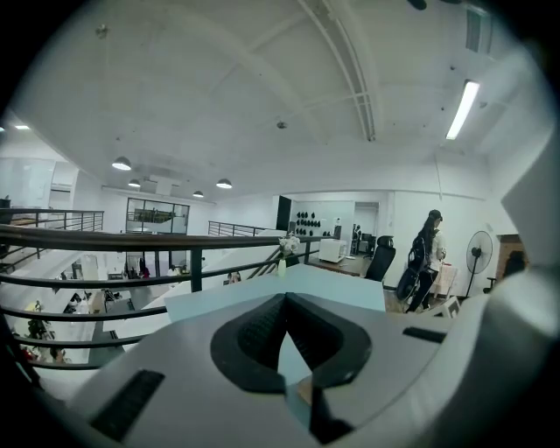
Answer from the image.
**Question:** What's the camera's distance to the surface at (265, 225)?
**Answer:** 4.83 meters from the camera.

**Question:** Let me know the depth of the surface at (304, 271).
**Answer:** Roughly 1.12 meters from the viewpoint.

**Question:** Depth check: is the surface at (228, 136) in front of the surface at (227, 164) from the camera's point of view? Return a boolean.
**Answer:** true

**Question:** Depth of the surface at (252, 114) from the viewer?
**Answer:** The surface at (252, 114) sits about 2.40 meters away.

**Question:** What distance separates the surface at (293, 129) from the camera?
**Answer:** Roughly 2.80 meters from the viewpoint.

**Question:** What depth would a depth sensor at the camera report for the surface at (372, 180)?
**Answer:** Estimated at 2.40 meters.

